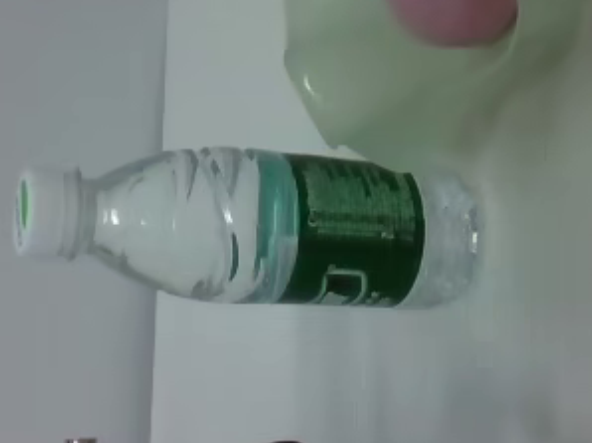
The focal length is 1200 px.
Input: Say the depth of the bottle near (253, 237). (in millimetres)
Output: About 442 mm
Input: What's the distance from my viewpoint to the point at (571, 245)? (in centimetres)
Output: About 42.6 cm
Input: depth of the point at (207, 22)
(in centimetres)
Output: About 82.1 cm
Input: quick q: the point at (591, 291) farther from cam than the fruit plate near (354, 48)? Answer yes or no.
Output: No
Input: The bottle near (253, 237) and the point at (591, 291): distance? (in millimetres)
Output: About 122 mm
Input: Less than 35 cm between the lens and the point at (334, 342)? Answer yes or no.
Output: No
